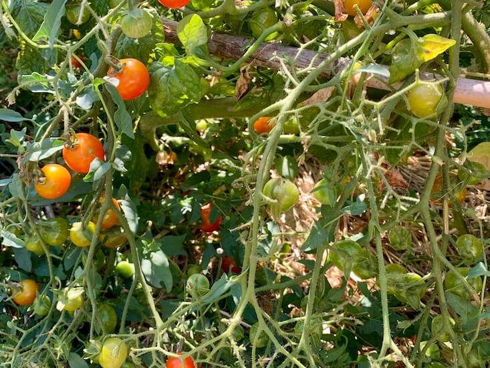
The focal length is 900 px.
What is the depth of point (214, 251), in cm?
73.8
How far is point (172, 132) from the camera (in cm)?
82.6
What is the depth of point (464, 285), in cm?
55.8
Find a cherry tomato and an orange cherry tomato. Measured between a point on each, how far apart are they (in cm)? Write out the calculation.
Cherry tomato: pixel (131, 78), depth ≈ 57.6 cm
Orange cherry tomato: pixel (83, 152), depth ≈ 58.8 cm
Offset across the image ≈ 5.7 cm
Depth offset = 58.8 - 57.6 = 1.2 cm
Distance = sqrt(offset across the image^2 + depth offset^2) = sqrt(5.7^2 + 1.2^2) = 5.8 cm
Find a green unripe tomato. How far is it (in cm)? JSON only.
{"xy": [352, 259], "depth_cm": 56.2}
